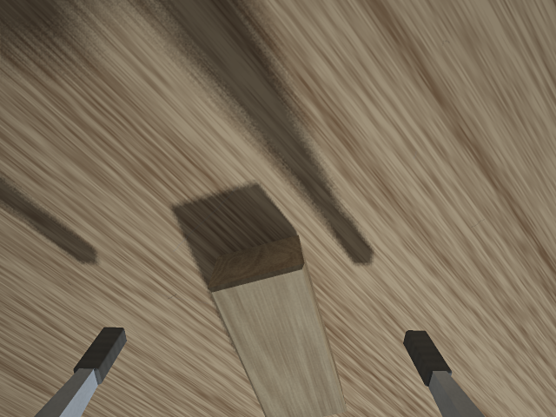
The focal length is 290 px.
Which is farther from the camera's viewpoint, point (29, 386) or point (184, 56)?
point (29, 386)

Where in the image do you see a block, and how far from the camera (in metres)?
(278, 329), 0.105 metres

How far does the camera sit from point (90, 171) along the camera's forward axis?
10.7 cm

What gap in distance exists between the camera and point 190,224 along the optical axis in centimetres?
11.6

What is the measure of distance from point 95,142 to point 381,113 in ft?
0.330

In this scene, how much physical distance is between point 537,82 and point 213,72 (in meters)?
0.109

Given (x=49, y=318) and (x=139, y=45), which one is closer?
(x=139, y=45)

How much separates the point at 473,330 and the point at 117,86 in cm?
17.9

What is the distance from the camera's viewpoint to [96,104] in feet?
0.325

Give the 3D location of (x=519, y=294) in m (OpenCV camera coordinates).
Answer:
(0.108, 0.038, 0.132)

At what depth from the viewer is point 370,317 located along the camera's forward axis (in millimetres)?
134

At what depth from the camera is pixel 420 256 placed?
0.123 m

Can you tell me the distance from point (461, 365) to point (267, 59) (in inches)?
6.53

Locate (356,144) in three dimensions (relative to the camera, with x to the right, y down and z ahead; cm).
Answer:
(2.8, -2.3, 10.6)

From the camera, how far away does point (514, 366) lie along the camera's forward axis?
0.484 ft

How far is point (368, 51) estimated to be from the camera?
0.312 feet

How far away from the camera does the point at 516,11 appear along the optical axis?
0.092 m
